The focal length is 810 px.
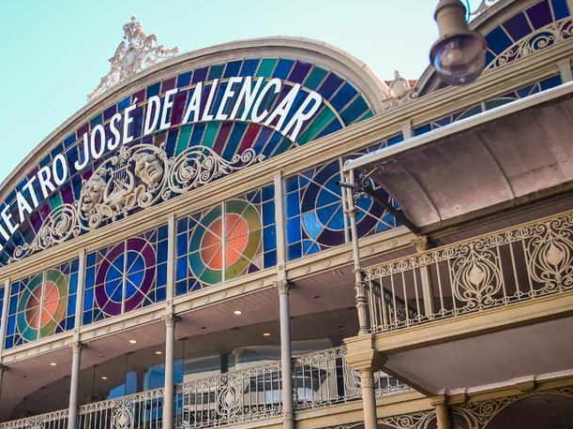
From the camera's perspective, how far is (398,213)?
12.1m

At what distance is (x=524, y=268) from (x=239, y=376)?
17.9 ft

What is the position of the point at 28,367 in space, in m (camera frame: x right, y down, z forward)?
(-6.39, 3.81, 19.28)

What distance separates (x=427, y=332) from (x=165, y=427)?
675 centimetres

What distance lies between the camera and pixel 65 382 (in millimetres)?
21623

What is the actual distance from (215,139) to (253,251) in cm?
288

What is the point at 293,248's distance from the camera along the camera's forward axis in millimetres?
15334

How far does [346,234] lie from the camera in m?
14.7

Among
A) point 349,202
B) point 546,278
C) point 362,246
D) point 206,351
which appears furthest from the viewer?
point 206,351

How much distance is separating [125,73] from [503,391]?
12207mm

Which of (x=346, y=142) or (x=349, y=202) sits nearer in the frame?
(x=349, y=202)

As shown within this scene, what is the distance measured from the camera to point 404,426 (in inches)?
502

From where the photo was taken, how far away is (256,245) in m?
15.9

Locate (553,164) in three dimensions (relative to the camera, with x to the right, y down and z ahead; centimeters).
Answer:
(368, -69, 1196)

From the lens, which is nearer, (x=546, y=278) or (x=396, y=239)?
(x=546, y=278)

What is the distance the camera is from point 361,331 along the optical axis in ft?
35.4

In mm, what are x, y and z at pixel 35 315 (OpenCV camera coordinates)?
(-6164, 2477, 19162)

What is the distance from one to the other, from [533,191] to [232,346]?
854 centimetres

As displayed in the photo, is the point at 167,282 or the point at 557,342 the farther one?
the point at 167,282

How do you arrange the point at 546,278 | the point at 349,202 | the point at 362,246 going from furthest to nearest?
the point at 362,246 → the point at 349,202 → the point at 546,278

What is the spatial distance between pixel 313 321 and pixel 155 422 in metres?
4.15

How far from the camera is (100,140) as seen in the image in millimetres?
19561

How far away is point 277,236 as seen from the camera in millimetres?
15466
